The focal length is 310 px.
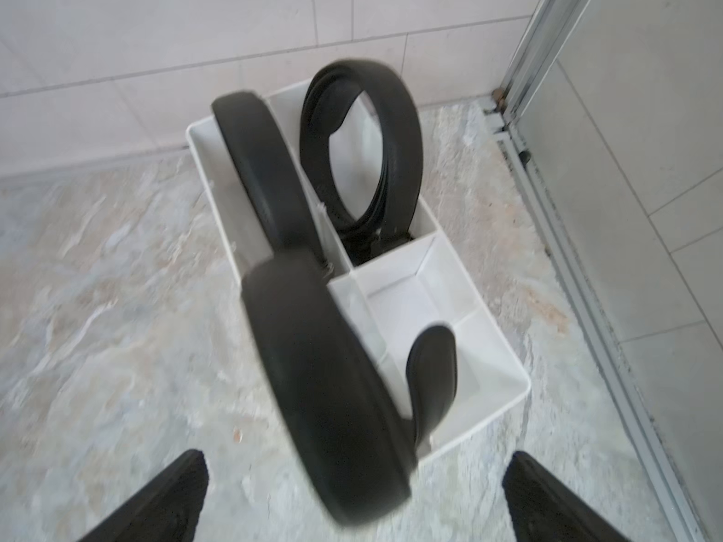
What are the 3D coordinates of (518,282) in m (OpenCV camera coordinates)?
(0.164, 0.012, 0.329)

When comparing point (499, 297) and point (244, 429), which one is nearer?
point (244, 429)

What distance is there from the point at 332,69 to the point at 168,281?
0.25 meters

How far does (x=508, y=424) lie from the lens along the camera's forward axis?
0.921 ft

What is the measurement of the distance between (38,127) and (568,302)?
58.9cm

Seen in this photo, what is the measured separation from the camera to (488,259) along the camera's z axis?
33.8 cm

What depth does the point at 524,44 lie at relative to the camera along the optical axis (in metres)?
0.38

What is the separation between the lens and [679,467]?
11.84 inches

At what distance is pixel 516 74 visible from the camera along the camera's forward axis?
40.6cm

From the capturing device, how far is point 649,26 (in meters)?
0.27

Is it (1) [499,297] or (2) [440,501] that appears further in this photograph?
(1) [499,297]

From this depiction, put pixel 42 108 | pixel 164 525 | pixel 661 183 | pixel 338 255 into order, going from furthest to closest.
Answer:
pixel 42 108 > pixel 661 183 > pixel 338 255 > pixel 164 525

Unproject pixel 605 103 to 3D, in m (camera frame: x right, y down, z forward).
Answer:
(0.241, -0.154, 0.320)

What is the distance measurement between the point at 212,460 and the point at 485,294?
0.974 ft

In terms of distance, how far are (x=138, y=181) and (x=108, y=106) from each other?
2.94 inches

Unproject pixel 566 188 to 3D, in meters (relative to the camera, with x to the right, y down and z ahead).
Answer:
(0.243, -0.090, 0.379)

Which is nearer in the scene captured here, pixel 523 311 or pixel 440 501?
pixel 440 501

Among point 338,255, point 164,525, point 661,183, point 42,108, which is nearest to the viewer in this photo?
point 164,525

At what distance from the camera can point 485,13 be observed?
0.35 meters

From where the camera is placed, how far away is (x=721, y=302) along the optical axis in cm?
25.5

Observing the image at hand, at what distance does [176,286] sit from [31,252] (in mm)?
173

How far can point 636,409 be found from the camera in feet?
1.06

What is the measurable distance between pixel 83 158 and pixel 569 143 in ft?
1.87
